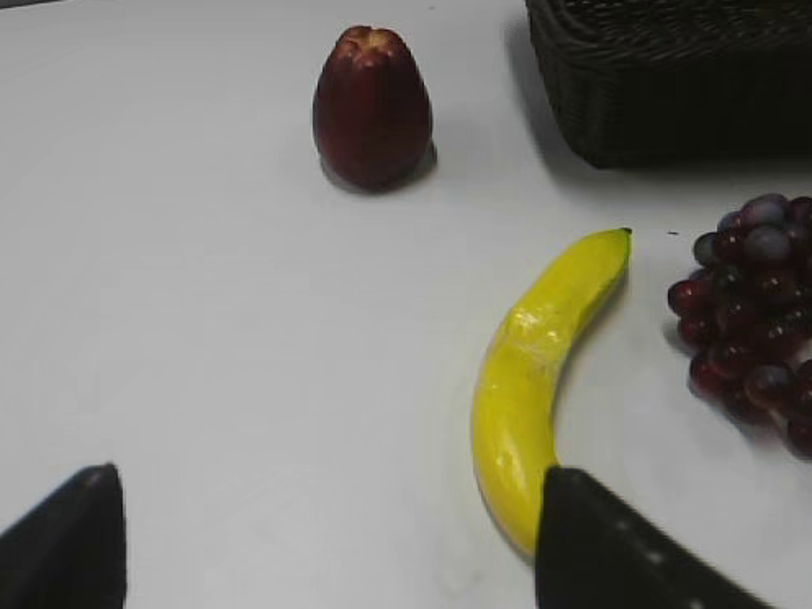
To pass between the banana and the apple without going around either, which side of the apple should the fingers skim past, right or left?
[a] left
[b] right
[b]
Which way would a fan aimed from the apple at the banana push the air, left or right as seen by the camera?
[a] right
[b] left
[a]
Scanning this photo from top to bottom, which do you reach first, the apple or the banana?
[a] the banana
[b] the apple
[b]
